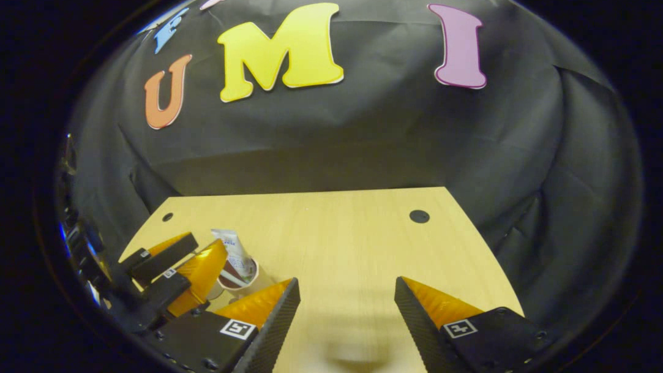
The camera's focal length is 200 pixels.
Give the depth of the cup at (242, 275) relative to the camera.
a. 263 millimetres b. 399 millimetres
a
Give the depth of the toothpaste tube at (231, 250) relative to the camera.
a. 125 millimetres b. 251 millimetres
b
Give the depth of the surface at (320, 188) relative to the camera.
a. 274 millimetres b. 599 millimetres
b
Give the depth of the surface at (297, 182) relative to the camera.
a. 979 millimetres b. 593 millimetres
b
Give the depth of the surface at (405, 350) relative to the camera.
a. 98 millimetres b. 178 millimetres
b
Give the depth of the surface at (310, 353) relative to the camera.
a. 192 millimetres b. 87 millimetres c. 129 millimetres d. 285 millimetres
a
